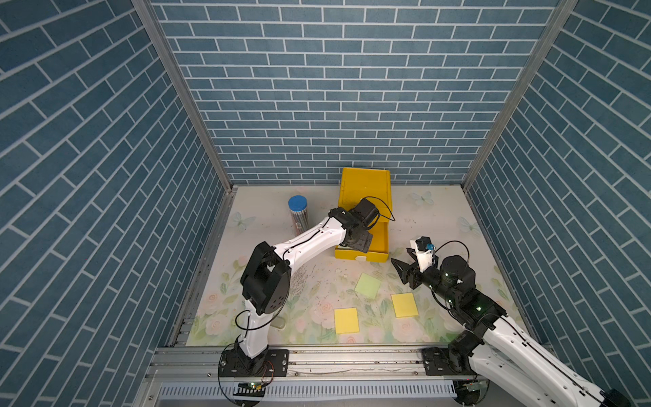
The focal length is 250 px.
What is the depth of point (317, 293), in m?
0.897
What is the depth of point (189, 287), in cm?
95.1
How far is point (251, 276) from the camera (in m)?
0.518
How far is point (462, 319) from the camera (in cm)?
56.3
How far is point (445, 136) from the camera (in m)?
1.061
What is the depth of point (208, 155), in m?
1.096
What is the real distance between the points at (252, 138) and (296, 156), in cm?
20.1
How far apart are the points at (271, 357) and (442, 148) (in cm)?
104.3
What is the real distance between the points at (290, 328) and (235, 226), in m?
0.502
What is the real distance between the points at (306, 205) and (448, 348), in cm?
62.1
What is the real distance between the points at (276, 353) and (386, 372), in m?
0.337
